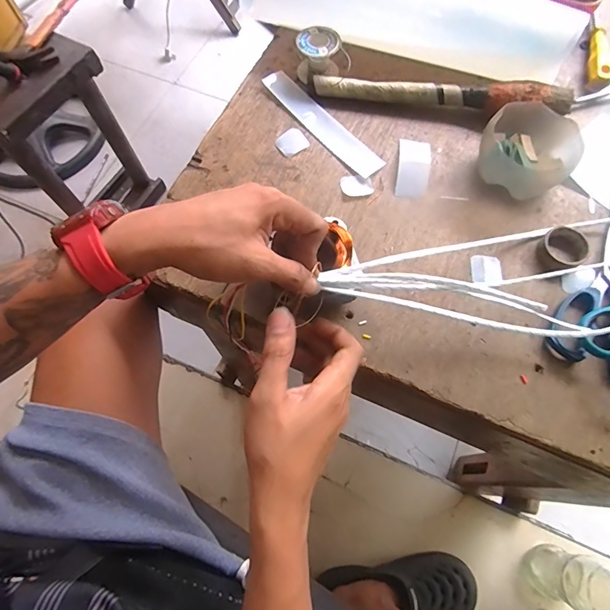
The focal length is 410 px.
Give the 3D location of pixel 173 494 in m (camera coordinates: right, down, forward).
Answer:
(-0.152, 0.218, 0.470)

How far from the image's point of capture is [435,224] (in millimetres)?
424

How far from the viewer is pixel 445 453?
3.090 ft

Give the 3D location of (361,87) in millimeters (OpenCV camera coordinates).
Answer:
(65, -250, 468)

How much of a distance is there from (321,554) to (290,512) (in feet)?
1.770

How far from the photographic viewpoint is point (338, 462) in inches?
31.32

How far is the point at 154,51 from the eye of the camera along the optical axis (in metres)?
1.435

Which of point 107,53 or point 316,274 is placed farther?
point 107,53

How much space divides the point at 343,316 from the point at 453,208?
17.2 centimetres

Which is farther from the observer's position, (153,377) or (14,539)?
(153,377)

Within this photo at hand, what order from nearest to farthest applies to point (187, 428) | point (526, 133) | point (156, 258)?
1. point (156, 258)
2. point (526, 133)
3. point (187, 428)

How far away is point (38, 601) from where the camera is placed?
0.334 metres

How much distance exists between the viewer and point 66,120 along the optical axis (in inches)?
50.38

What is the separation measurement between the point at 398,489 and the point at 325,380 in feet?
1.869

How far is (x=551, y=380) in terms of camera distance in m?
0.363

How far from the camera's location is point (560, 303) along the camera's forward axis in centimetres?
38.4

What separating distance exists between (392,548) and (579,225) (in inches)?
24.25

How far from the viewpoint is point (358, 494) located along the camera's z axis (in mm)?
771

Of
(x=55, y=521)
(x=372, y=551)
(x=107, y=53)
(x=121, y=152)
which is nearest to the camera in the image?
(x=55, y=521)

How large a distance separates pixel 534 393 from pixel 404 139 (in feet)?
0.977

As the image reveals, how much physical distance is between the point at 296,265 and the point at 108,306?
0.793 ft

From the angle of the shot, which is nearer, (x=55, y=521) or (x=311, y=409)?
(x=311, y=409)

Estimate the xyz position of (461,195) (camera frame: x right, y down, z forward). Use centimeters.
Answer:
(16.8, -11.8, 43.5)
